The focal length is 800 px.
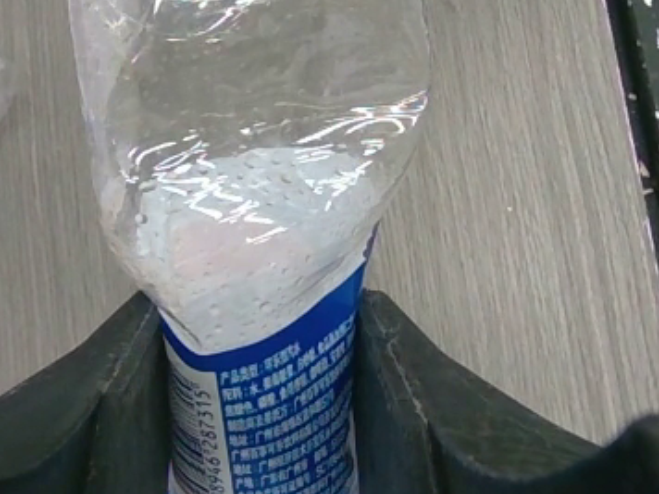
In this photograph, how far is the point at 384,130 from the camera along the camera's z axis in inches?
4.37

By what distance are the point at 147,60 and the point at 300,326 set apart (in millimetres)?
42

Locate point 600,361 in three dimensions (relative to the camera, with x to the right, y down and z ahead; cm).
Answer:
(11.5, 4.9, 35.4)

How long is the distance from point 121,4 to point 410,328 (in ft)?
0.200

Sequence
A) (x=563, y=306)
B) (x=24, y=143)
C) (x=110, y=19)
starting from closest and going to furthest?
(x=110, y=19)
(x=563, y=306)
(x=24, y=143)

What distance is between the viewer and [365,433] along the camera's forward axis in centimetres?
11.8

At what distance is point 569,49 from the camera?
0.371 meters

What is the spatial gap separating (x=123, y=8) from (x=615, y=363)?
0.304 meters

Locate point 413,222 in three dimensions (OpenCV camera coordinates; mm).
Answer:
(37, -11, 368)

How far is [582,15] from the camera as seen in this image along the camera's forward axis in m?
0.372

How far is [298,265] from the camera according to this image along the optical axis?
0.356 feet

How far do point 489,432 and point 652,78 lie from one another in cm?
32.5

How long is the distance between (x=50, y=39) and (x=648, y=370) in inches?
12.74

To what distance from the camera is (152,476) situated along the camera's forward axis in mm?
116

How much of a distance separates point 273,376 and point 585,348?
0.269 m

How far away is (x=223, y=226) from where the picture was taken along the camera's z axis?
10.4cm

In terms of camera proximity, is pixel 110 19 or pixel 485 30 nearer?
pixel 110 19

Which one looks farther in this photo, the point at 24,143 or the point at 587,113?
the point at 24,143

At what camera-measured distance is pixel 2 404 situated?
0.289 ft

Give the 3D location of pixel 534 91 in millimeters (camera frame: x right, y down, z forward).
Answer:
(93, -72, 370)

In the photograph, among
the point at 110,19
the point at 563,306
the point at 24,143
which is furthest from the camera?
the point at 24,143

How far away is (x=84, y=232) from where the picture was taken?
38.3 centimetres
